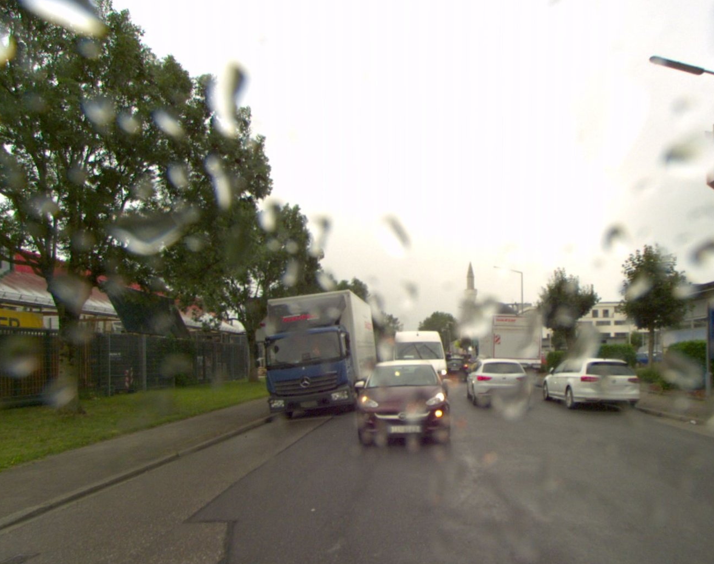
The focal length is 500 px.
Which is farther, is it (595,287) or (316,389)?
(595,287)

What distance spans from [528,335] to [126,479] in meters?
21.2

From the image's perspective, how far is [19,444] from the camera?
1029 centimetres

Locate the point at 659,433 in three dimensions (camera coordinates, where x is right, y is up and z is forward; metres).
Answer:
(6.10, -2.99, 9.06)

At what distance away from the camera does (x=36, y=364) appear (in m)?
17.1

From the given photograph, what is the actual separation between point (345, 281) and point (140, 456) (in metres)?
39.7

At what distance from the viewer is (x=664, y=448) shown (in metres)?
7.49

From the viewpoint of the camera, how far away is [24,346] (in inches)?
633

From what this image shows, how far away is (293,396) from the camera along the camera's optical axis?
13.4m

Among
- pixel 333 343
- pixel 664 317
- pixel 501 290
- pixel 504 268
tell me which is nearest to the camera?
pixel 333 343

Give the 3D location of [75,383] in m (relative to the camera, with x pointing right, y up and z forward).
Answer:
(-7.15, -2.70, 13.49)

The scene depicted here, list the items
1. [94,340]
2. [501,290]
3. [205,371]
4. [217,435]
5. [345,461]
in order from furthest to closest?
[205,371] > [501,290] > [94,340] > [217,435] > [345,461]

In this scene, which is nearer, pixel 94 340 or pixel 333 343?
pixel 333 343

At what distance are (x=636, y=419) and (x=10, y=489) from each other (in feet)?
40.8

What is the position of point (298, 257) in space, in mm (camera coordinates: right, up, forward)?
(-2821, 1119, 26511)

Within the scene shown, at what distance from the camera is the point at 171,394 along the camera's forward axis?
21418 millimetres

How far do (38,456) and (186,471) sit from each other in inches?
120

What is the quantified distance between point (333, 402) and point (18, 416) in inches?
341

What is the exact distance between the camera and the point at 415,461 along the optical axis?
7697 millimetres

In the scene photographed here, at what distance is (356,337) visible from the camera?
15.3 metres

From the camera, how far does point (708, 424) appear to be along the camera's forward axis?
32.3 feet

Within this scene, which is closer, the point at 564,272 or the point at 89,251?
the point at 89,251

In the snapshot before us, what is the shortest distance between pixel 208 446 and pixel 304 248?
1693cm
